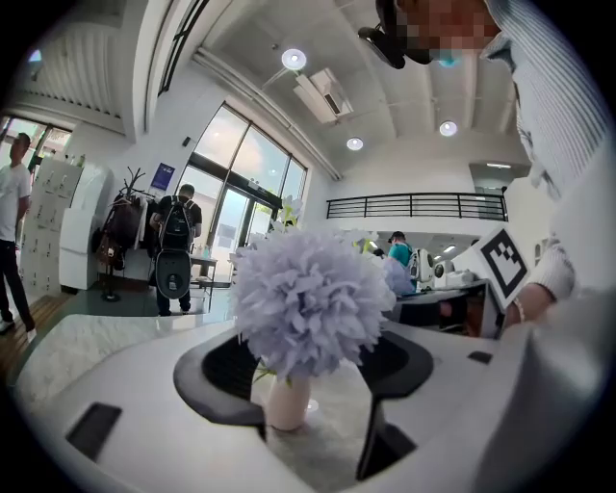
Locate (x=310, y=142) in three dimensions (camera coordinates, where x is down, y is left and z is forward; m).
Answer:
(-3.436, -0.114, 4.234)

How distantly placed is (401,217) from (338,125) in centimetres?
409.0

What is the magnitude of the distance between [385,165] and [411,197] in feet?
5.555

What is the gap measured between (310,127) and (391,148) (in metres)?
3.250

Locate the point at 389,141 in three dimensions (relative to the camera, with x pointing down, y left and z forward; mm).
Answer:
(-4181, -3292, 4622)

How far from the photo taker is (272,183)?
423.5 cm

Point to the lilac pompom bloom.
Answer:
(311, 309)

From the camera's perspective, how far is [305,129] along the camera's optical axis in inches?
174.85

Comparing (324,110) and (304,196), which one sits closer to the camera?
(324,110)

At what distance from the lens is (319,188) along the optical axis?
5.521 meters

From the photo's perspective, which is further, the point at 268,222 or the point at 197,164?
the point at 268,222

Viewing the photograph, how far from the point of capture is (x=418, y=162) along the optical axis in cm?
401.0

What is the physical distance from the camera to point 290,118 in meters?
3.443

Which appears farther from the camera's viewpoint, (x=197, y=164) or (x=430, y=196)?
(x=430, y=196)

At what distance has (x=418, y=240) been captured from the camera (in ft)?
14.654

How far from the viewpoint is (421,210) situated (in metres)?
3.874

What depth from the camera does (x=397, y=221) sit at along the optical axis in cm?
424.4

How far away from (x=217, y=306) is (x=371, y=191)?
574.3cm
